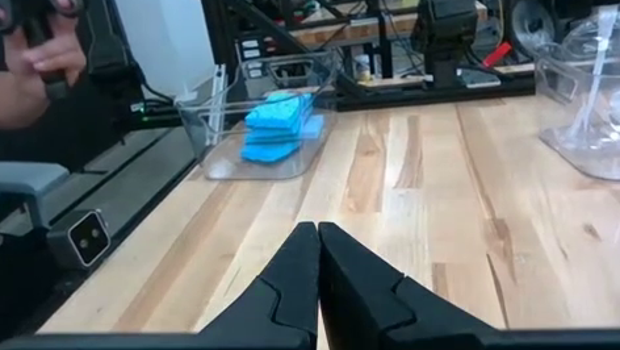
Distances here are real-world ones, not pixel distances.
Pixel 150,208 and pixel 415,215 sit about 30.8 centimeters from each other.
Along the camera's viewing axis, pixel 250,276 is 36.3 centimeters out.
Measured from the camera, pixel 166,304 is 34.4 centimeters away.
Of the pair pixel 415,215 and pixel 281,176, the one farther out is pixel 281,176.
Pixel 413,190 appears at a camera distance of 45.7 centimeters.
